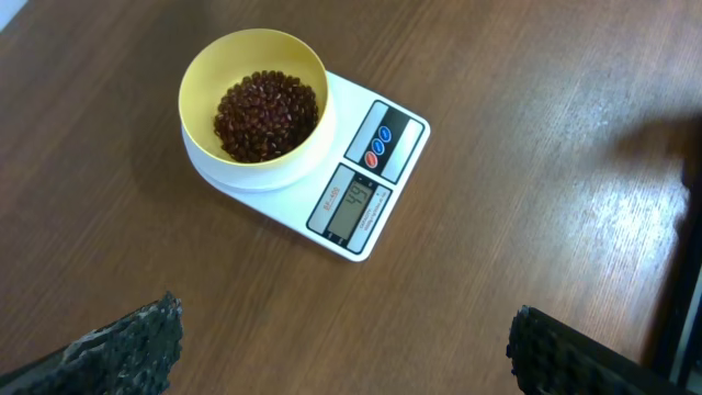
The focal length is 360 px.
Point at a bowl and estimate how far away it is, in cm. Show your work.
Location: (257, 49)
Opposite edges: (239, 31), (272, 188)
Size in pixels = sqrt((272 - 239)^2 + (188 - 31)^2) = 160 px
Physical size: about 13.3 cm
Distance from the camera = focal length * physical size / size in pixels = 360 * 13.3 / 160 = 29.9 cm
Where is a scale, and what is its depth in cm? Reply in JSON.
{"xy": [335, 206], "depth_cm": 32.3}
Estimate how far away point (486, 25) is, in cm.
39.0
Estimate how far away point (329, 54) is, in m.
0.39
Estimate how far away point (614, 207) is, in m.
0.34
